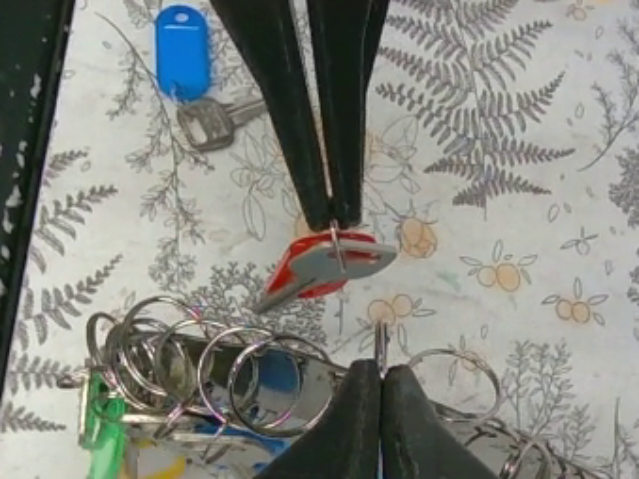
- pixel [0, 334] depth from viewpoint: 278 mm
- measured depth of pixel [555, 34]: 371 mm
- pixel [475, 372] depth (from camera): 300 mm
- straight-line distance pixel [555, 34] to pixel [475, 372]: 182 mm
